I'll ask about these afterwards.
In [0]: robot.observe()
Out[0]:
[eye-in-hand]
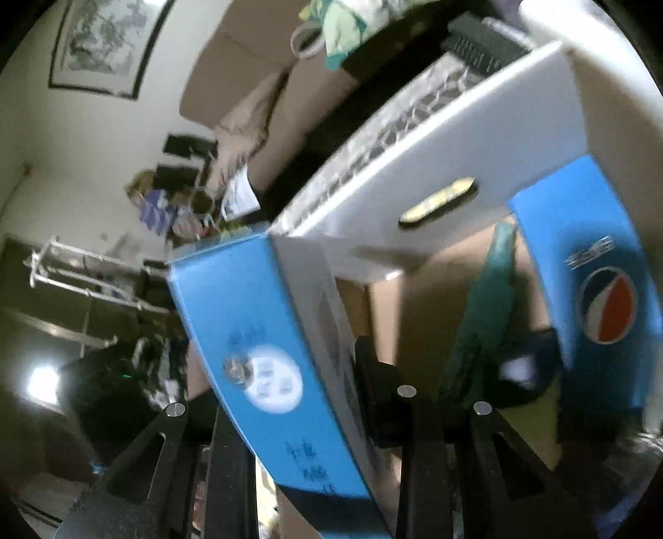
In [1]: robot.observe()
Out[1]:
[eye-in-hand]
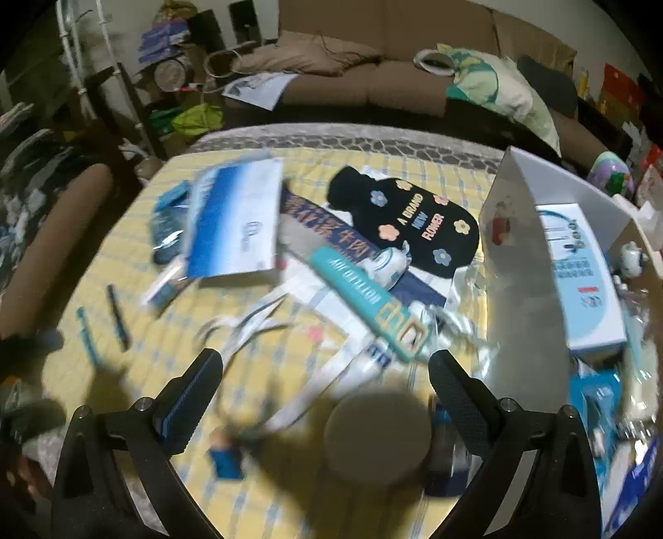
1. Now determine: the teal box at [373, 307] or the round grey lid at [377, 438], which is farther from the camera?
the teal box
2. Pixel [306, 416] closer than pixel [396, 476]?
no
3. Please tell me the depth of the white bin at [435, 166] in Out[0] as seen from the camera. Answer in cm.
12.2 centimeters
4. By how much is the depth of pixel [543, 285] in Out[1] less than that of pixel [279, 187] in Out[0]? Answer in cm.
86.9 centimeters
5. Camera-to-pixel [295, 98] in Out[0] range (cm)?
71.6 centimeters
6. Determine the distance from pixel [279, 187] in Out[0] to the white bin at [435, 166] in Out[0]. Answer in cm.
94.7 centimeters
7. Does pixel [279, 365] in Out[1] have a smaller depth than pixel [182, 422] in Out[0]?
no
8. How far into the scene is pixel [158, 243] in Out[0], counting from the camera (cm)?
172.1 centimeters
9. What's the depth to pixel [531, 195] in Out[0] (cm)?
12.1 centimeters
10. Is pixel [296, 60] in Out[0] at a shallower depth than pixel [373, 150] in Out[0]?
no
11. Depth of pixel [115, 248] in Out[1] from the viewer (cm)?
31.6 centimeters
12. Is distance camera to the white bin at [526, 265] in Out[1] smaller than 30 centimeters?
yes
